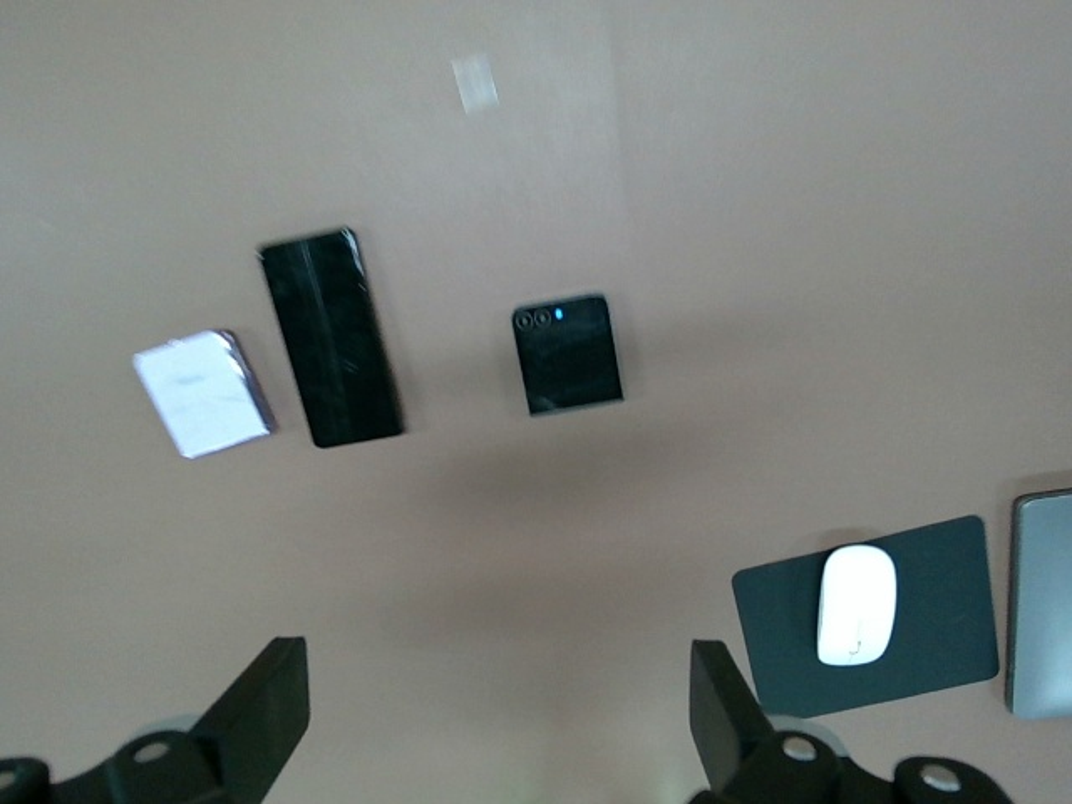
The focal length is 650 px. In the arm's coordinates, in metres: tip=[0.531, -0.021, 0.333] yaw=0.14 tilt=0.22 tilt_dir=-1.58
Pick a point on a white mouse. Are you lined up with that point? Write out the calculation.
White mouse: at (858, 598)
Going straight down, the gripper lands at: (541, 356)
Gap right in the image ≈ 0.251 m
Gap up in the image ≈ -0.197 m
Image right, in the arm's axes = (cos(yaw), sin(yaw)) = (cos(0.14), sin(0.14)) = (0.990, 0.140)
Image up, in the arm's axes = (-sin(yaw), cos(yaw)) = (-0.140, 0.990)
Move = gap right × image right + gap up × image up = 0.251 × (0.990, 0.140) + (-0.197) × (-0.140, 0.990) = (0.276, -0.160) m
Target = tip + move = (0.531, -0.021) + (0.276, -0.160) = (0.807, -0.181) m
Length of the move = √(0.276² + (-0.160)²) = 0.319 m
Lined up (within 0.02 m)? 0.319 ≥ 0.02, so no
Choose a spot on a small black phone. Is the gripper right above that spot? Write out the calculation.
Small black phone: at (319, 280)
Going straight down, the gripper lands at: (541, 356)
Gap right in the image ≈ -0.159 m
Gap up in the image ≈ 0.058 m
Image right, in the arm's axes = (cos(yaw), sin(yaw)) = (cos(0.14), sin(0.14)) = (0.990, 0.140)
Image up, in the arm's axes = (-sin(yaw), cos(yaw)) = (-0.140, 0.990)
Move = gap right × image right + gap up × image up = -0.159 × (0.990, 0.140) + 0.058 × (-0.140, 0.990) = (-0.166, 0.035) m
Target = tip + move = (0.531, -0.021) + (-0.166, 0.035) = (0.365, 0.014) m
Length of the move = √((-0.166)² + 0.035²) = 0.170 m
Lined up (within 0.02 m)? 0.170 ≥ 0.02, so no
